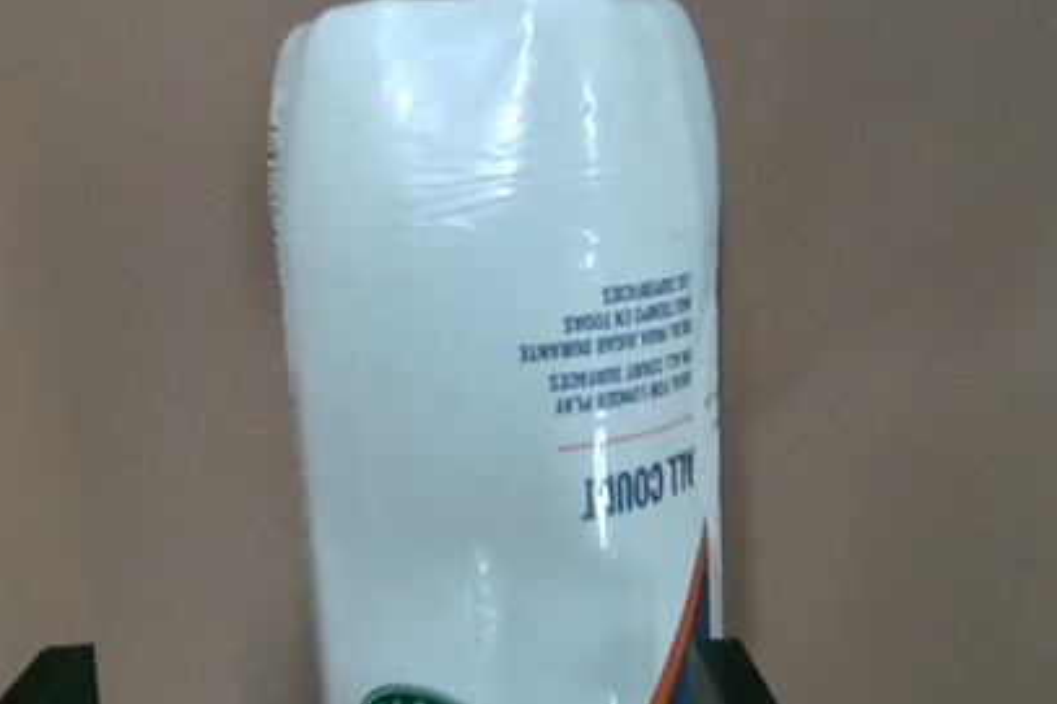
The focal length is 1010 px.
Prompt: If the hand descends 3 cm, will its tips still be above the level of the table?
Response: Yes

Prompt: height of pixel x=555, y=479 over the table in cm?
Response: 6.4

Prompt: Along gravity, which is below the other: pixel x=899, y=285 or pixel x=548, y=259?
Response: pixel x=899, y=285

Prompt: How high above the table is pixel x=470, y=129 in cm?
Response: 6.0

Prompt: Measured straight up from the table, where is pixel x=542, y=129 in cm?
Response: 5.8

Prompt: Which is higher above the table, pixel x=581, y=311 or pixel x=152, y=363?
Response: pixel x=581, y=311

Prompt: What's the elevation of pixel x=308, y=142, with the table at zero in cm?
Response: 5.9

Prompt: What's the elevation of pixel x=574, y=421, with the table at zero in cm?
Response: 6.3

